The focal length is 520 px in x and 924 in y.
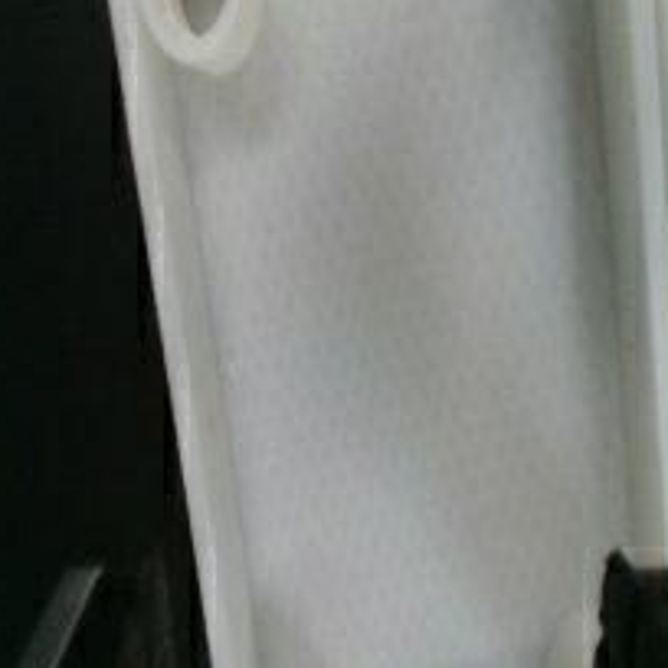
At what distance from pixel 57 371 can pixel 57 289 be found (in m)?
0.02

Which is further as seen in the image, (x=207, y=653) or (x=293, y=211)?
(x=207, y=653)

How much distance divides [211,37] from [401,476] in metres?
0.10

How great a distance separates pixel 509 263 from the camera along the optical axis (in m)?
0.18

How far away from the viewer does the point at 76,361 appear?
20.0 centimetres

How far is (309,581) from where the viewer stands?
0.20 metres

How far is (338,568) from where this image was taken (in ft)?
0.63

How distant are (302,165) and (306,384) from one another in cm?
4.4

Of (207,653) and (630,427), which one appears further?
(207,653)

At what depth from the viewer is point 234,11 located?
0.16 metres

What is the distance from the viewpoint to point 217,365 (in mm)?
191

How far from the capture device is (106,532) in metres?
0.21

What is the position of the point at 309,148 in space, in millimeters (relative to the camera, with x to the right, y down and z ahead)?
(-9, -36, 180)

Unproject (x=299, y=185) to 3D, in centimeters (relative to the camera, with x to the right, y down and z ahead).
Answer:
(-1.2, -2.9, 18.2)

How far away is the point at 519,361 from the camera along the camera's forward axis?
179 millimetres

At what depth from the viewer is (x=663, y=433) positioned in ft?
0.50

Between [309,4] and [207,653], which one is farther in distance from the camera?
[207,653]

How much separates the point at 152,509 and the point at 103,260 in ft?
0.18

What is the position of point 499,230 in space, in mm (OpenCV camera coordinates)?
(57, -20, 175)

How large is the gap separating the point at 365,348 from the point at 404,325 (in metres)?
0.01

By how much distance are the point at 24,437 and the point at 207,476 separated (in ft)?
0.27
